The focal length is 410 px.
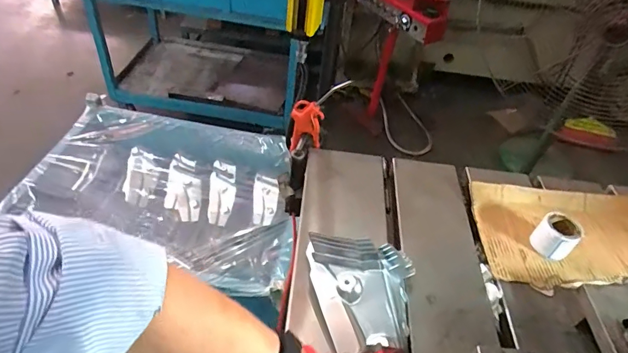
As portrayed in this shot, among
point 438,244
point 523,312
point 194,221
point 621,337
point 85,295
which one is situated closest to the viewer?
point 85,295

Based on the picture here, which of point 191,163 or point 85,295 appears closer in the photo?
point 85,295

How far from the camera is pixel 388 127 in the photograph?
2640 millimetres

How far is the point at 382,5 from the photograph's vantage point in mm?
2220

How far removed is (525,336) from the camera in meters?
0.591

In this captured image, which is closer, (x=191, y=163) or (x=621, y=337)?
(x=621, y=337)

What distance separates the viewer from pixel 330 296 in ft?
1.897

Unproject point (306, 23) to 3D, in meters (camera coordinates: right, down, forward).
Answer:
(-0.013, -0.261, 0.701)

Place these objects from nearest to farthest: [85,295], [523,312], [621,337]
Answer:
[85,295], [621,337], [523,312]

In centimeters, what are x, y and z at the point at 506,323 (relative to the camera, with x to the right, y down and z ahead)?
(28.7, 21.9, 61.3)

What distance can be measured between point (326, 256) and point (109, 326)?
35.3cm

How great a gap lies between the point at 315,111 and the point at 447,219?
326 millimetres

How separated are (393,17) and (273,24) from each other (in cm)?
63.5

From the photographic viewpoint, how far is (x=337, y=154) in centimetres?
82.1

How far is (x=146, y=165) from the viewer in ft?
5.264

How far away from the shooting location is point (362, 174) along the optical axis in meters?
0.794

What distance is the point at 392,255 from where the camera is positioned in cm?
60.5

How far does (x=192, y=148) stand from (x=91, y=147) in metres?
0.392

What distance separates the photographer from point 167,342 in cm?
33.4

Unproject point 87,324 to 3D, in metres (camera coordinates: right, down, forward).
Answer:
(-0.147, 0.096, 0.267)

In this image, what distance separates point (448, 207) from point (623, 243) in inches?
11.88

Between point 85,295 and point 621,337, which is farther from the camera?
point 621,337

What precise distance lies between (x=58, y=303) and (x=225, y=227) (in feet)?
4.257
